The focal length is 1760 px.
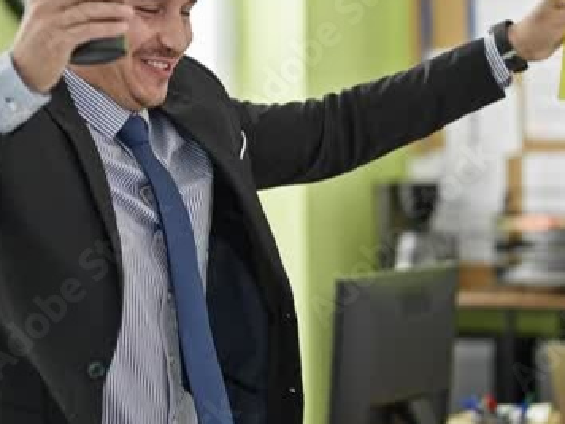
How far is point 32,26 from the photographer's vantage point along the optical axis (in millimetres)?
1620

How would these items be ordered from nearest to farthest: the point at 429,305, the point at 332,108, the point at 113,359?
1. the point at 113,359
2. the point at 332,108
3. the point at 429,305

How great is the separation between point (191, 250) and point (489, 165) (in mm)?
3660

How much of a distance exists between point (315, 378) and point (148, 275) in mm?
3446

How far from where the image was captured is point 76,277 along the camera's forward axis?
1.89m

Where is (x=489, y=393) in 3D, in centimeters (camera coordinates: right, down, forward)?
(63, 55, 540)

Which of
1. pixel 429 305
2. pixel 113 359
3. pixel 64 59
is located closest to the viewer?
pixel 64 59

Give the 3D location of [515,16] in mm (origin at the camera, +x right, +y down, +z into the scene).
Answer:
(734, -617, 5582)

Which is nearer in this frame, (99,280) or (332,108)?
(99,280)

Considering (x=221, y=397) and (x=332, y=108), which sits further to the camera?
(x=332, y=108)

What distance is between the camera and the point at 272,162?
2420 mm

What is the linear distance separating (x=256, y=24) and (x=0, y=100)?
12.3 ft

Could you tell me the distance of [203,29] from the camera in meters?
5.24

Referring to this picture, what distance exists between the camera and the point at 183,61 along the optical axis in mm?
2275

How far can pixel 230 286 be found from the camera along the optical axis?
7.06 feet

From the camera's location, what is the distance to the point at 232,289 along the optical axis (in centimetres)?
215

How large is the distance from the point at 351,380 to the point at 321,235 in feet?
6.45

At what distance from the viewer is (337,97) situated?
2.48 m

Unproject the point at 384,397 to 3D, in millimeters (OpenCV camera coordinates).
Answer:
(202, 367, 3490)

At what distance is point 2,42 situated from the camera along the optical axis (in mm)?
4110

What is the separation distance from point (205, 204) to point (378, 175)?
3.61m

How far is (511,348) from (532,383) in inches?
5.0

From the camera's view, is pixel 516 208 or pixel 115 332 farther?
pixel 516 208
